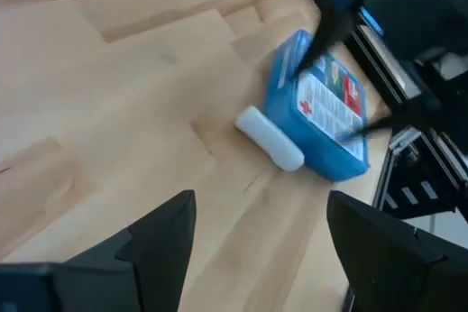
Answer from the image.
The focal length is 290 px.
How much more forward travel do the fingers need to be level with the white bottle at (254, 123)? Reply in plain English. That'd be 18.7 cm.
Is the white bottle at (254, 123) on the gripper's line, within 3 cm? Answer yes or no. yes
